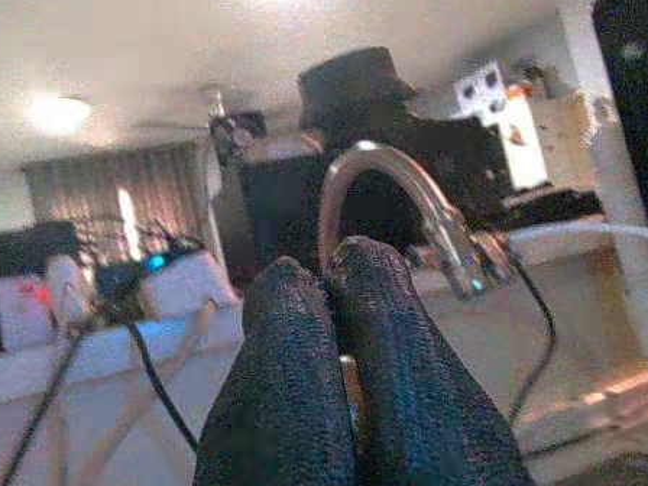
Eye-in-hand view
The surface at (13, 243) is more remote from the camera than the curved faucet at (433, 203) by 5 inches.
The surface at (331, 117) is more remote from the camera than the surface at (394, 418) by 24 inches.
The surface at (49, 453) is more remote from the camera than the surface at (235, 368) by 14 inches.
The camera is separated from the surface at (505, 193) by 26 inches.
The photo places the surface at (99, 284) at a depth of 19 inches.
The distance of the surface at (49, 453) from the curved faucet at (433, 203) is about 14 inches.
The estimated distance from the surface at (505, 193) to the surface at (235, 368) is 25 inches.
